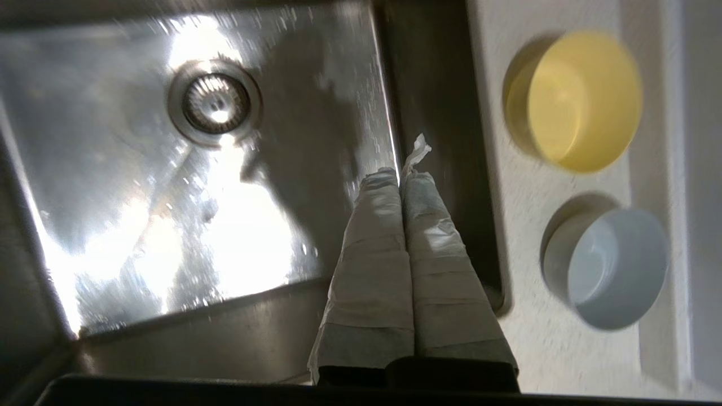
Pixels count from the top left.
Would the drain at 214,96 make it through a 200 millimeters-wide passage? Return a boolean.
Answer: True
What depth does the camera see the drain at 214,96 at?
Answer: That's 0.474 meters.
